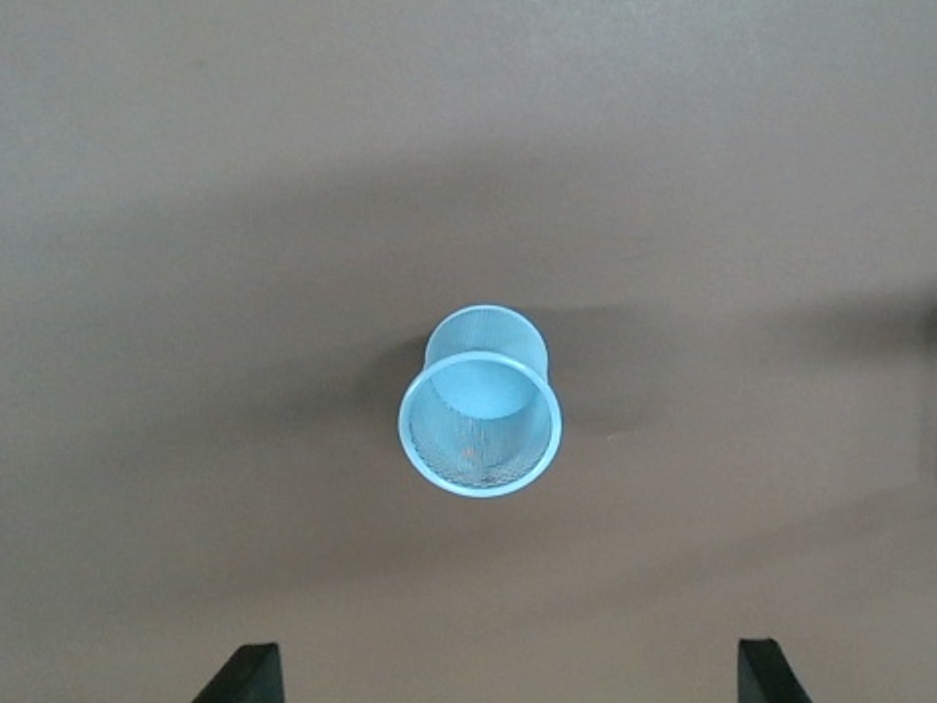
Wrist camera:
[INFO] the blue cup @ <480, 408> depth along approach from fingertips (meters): 0.364
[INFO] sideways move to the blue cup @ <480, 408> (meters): left 0.041
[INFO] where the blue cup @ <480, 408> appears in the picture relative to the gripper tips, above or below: above
